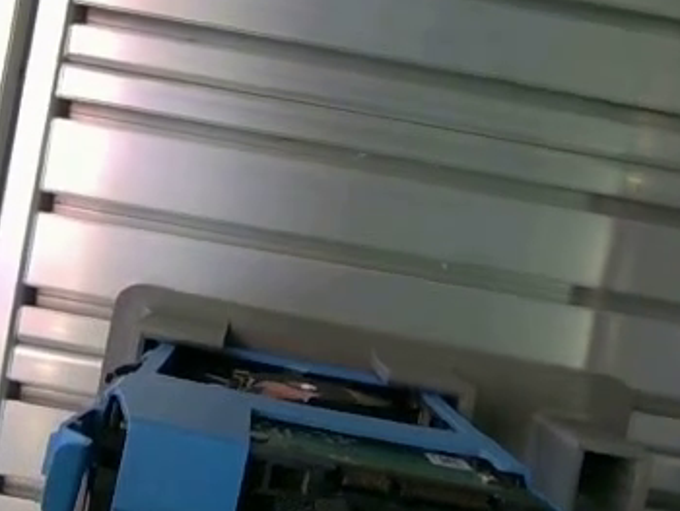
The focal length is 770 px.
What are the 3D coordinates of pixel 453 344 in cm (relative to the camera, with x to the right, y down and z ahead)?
(4.6, 3.7, 32.7)

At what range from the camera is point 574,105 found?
0.331m

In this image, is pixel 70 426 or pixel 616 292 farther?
pixel 616 292

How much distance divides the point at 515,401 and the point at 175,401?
183mm

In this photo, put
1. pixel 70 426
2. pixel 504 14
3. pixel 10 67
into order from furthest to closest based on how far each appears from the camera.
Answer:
pixel 504 14 > pixel 10 67 > pixel 70 426

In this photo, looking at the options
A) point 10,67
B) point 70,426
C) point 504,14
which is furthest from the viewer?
point 504,14

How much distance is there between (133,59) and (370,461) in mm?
206

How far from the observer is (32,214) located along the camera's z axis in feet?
1.014

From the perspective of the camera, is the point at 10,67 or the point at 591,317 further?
the point at 591,317

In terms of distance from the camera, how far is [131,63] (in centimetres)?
31.1

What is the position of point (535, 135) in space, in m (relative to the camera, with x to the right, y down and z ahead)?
(0.081, -0.051, 0.329)

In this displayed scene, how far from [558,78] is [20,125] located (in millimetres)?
226

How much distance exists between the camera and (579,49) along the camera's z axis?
0.330 meters

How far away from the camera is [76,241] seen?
0.311 meters

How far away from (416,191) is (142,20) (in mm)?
135

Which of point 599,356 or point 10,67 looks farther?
point 599,356

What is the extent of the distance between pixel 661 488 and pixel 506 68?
0.189 metres

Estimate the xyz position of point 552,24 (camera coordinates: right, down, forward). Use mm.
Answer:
(89, -98, 328)

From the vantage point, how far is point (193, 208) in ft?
1.034

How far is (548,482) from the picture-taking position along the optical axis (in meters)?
0.302

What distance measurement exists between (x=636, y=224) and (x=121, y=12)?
0.234 metres

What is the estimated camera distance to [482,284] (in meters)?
0.329

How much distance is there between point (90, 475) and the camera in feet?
0.534
